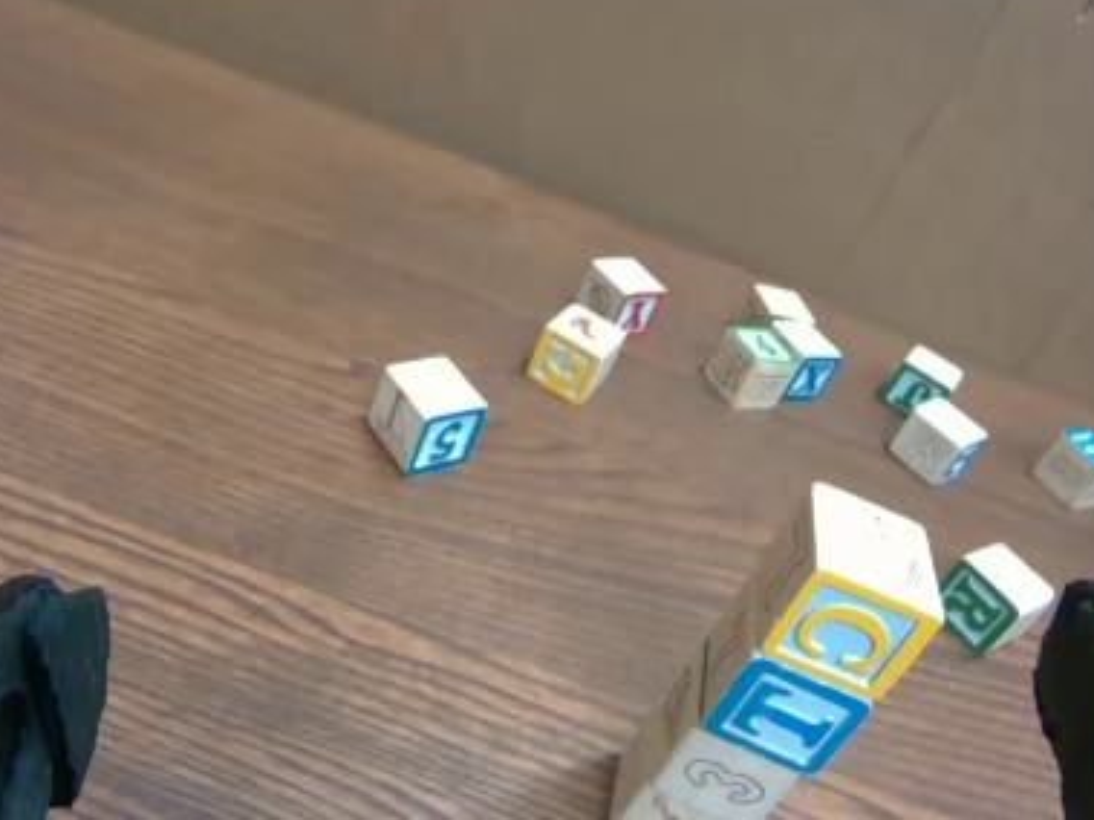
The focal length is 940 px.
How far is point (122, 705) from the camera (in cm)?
24.3
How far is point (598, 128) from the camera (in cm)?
62.2
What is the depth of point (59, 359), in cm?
33.8
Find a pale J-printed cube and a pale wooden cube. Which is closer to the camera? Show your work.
Pale J-printed cube: pixel (428, 414), depth ≈ 33.8 cm
Pale wooden cube: pixel (942, 440), depth ≈ 47.1 cm
Depths: 33.8 < 47.1
Closer to the camera: pale J-printed cube
